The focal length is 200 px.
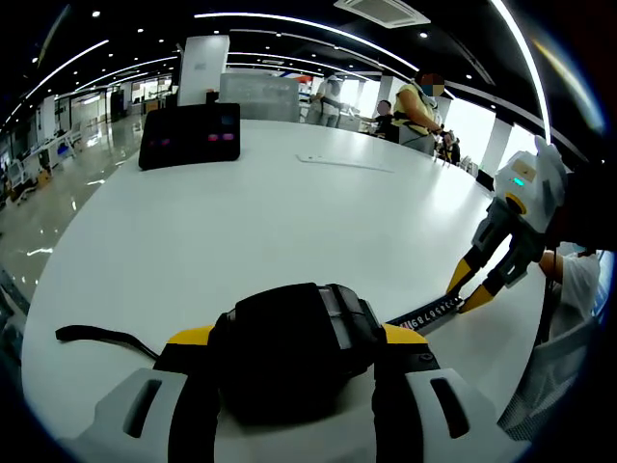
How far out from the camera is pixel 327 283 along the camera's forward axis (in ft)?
0.635

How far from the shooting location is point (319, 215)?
282mm

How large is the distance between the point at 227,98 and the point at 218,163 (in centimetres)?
72.0

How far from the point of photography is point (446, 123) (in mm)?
4253

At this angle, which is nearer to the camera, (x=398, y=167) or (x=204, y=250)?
(x=204, y=250)

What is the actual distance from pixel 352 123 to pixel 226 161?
3.170 m

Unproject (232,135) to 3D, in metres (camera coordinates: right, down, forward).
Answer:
(-0.149, -0.212, 0.383)

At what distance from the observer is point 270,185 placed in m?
0.327

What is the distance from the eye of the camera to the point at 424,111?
110.1 centimetres

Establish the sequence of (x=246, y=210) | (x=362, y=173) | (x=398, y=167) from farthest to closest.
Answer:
1. (x=398, y=167)
2. (x=362, y=173)
3. (x=246, y=210)

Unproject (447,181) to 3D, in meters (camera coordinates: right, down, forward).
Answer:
(0.625, -0.226, 0.693)

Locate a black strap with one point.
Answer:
(96,335)

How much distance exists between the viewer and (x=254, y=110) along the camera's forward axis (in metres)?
0.900

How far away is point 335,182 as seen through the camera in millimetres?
385

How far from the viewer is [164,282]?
0.505 feet

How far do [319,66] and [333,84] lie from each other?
4227 mm

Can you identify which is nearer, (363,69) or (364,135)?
(364,135)

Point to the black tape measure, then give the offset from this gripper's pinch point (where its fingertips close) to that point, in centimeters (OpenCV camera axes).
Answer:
[289,348], offset (-0.8, -1.6, -4.8)

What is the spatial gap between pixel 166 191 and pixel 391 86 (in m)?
6.743
